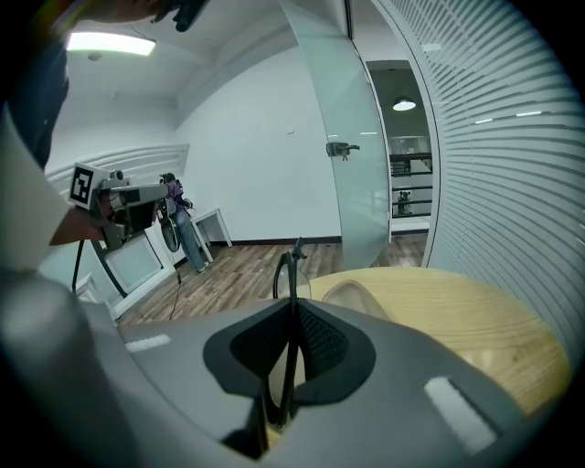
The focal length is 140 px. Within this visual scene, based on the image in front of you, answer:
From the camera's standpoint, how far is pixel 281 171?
1601 mm

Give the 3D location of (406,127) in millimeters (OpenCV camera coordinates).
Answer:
(1572, -1473, 1331)

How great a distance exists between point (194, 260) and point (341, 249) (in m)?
2.05

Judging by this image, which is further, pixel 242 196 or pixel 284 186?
pixel 242 196

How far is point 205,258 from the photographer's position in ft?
7.23

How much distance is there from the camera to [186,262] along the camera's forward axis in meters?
2.23

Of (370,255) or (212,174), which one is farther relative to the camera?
(212,174)

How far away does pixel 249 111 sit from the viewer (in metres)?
1.37

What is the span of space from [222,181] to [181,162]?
1246mm

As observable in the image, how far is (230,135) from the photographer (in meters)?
1.58

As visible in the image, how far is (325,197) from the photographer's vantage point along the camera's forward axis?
1570mm

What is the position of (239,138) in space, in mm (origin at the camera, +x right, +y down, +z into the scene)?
(-727, -1254, 1567)

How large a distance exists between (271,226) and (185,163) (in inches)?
84.26

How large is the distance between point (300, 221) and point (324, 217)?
0.32 m

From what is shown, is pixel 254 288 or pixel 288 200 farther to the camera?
pixel 288 200

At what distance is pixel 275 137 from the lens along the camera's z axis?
1.44 meters

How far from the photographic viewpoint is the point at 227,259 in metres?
2.04
